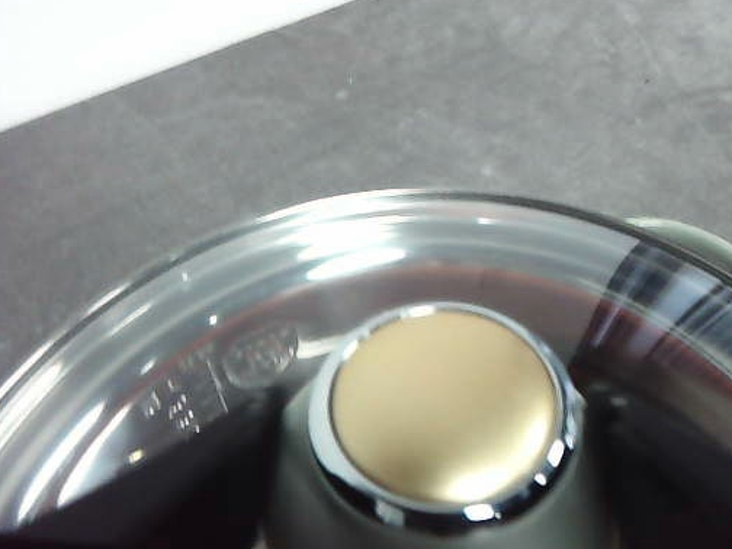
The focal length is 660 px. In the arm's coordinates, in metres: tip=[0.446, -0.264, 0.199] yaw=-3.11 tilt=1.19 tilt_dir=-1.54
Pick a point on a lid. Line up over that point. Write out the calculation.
Lid: at (243, 314)
Where the gripper would land: (435, 404)
Error right in the picture ≈ -0.065 m
Error up in the picture ≈ 0.073 m
Picture right, in the arm's axes = (cos(yaw), sin(yaw)) = (cos(-3.11), sin(-3.11)) = (-1.000, -0.032)
Picture up, in the arm's axes = (-sin(yaw), cos(yaw)) = (0.032, -1.000)
Move = error right * picture right + error up * picture up = -0.065 * (-1.000, -0.032) + 0.073 * (0.032, -1.000) = (0.067, -0.071) m
Goal = tip + move = (0.446, -0.264) + (0.067, -0.071) = (0.513, -0.335) m
Length of the move = sqrt(0.067^2 + (-0.071)^2) = 0.098 m
Already lined up (within 0.02 m)? 0.098 >= 0.02, so no
